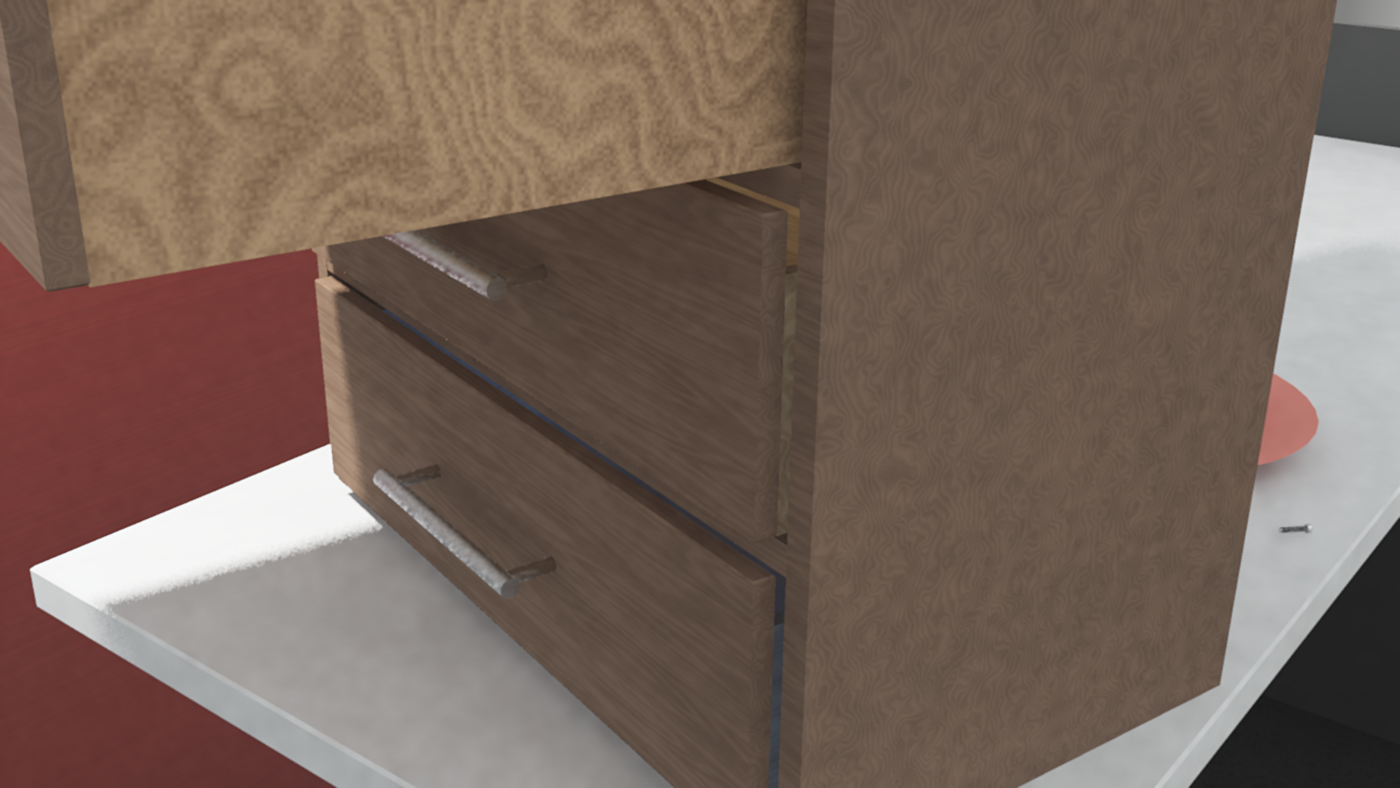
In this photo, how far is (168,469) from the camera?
143.2cm

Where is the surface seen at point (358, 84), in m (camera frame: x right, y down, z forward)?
(-0.103, -0.093, 0.459)

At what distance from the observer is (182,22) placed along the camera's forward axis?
1.389ft

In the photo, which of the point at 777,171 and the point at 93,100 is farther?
the point at 777,171

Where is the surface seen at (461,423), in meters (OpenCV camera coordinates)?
(-0.131, 0.016, 0.835)

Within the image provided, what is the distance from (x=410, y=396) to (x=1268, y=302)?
1.545ft

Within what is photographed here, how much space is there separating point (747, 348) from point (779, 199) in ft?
0.196

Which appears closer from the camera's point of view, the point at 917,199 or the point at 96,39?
the point at 96,39

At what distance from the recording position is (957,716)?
703 millimetres

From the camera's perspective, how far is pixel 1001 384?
0.643m

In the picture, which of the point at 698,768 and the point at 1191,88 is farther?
the point at 698,768

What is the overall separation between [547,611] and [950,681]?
22.1 centimetres

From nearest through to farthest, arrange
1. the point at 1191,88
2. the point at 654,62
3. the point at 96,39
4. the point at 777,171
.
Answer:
the point at 96,39 < the point at 654,62 < the point at 777,171 < the point at 1191,88

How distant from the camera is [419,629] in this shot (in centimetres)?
88.1

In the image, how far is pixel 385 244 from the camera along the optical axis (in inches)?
34.16

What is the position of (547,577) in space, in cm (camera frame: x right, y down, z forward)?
(-7.9, 9.5, 78.8)

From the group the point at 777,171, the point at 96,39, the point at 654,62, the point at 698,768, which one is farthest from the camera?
the point at 698,768

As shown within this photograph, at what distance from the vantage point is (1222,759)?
2.188 m

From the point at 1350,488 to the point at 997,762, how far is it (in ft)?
1.523

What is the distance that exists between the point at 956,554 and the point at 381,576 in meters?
0.413

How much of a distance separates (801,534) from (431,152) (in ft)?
0.736

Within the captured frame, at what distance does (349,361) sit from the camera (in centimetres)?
95.7

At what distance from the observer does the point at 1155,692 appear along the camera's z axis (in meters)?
0.799
